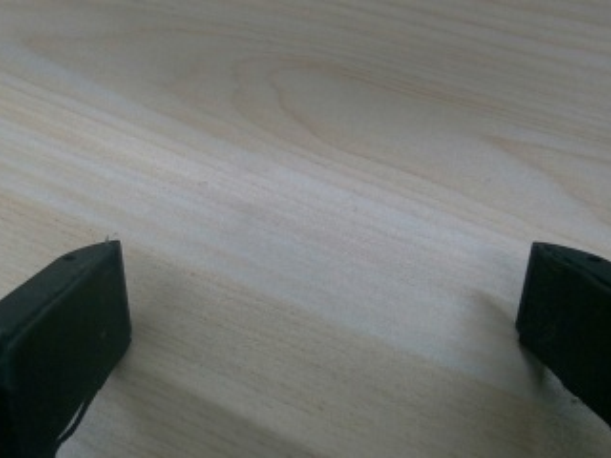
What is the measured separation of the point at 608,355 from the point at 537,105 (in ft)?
0.300

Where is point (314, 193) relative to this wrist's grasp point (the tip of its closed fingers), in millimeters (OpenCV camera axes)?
(-1, -16, 3)

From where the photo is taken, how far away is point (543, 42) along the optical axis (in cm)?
14.8

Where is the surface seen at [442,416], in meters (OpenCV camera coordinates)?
(0.030, 0.041, 0.091)

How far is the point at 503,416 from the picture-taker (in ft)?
0.302

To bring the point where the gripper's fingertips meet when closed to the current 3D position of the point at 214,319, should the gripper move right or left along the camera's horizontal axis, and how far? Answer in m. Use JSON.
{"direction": "left", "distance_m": 0.025}

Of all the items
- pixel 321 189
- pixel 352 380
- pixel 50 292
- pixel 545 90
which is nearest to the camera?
pixel 50 292

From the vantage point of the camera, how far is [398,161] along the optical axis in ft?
0.401

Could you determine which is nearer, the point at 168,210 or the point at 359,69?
the point at 168,210

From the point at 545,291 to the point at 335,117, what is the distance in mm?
76

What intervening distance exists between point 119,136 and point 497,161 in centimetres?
11.2

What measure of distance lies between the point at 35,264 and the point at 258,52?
9.5cm

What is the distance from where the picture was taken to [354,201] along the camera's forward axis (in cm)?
11.5

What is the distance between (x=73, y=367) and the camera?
0.063 meters

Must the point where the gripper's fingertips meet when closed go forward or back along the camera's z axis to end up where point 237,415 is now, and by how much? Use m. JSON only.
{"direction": "back", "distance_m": 0.023}

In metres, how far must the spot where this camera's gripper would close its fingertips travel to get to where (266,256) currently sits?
0.015

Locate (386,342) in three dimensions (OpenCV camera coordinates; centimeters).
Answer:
(1.9, 2.7, 9.8)

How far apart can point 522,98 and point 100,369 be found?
5.53 inches

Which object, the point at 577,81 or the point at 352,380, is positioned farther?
the point at 577,81

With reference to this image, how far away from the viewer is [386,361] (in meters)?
0.096

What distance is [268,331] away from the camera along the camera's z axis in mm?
98

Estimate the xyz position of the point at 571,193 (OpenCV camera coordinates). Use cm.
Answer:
(7.5, -1.0, 12.0)

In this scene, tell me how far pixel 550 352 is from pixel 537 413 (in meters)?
0.020

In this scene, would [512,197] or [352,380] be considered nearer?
[352,380]

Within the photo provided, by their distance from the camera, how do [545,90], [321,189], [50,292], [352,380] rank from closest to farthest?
[50,292], [352,380], [321,189], [545,90]

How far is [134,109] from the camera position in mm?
127

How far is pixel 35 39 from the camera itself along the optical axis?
140 mm
